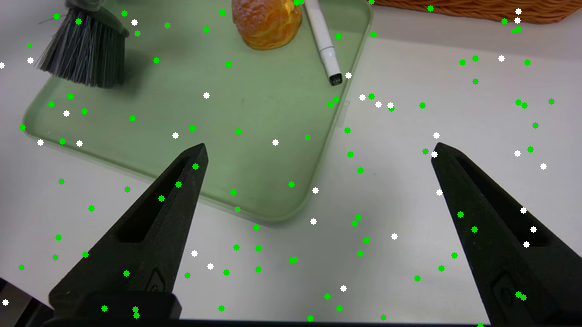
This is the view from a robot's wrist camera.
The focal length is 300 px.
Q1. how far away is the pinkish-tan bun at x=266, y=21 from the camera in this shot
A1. about 30.1 cm

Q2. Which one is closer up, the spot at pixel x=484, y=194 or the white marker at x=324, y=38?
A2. the spot at pixel x=484, y=194

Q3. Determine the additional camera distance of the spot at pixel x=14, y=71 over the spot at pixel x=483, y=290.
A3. about 33.9 cm

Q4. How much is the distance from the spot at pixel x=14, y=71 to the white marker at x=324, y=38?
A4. about 44.7 cm

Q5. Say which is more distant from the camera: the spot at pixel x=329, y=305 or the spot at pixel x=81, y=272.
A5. the spot at pixel x=329, y=305

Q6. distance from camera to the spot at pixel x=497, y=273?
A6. about 7.4 cm

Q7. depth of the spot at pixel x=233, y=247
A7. about 26.3 cm

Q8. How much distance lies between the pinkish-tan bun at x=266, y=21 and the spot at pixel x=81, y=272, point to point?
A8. about 29.3 cm

